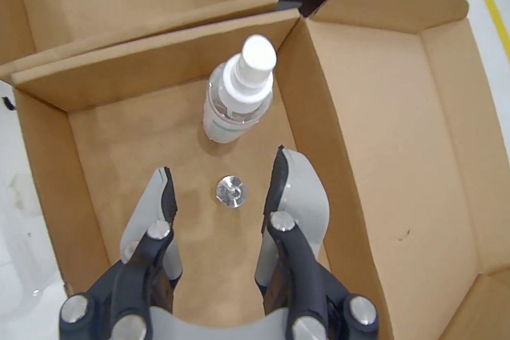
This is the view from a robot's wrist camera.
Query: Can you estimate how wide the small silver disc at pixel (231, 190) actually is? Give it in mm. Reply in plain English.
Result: The span of the small silver disc at pixel (231, 190) from edge to edge is 30 mm.
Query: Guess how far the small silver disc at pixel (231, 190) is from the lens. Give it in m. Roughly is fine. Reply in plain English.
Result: The range from the camera to the small silver disc at pixel (231, 190) is 0.23 m.
